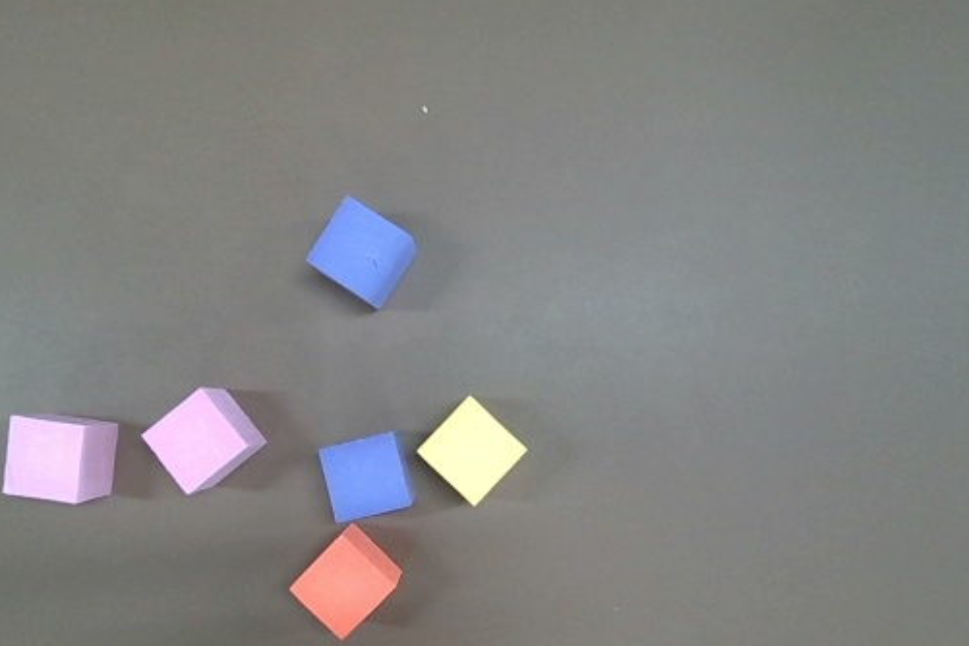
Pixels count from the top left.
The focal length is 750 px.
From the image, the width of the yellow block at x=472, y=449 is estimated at 5.9 cm.
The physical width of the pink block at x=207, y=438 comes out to 7.3 cm.
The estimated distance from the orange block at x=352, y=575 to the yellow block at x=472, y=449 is 13.5 cm.
